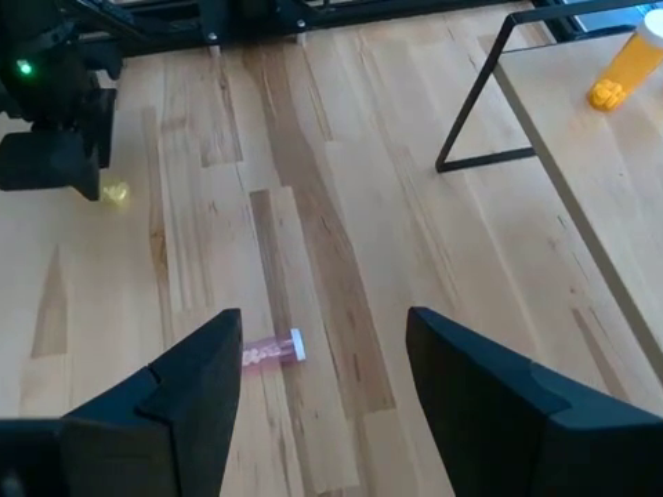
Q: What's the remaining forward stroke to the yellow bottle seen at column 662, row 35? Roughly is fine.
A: Approx. 19 centimetres.
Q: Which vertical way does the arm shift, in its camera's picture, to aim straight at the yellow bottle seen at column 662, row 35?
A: Up.
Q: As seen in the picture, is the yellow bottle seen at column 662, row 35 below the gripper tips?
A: No.
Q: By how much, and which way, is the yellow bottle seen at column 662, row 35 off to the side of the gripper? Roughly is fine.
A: Right by 21 centimetres.
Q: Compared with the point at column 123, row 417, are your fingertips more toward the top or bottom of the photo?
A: Top.
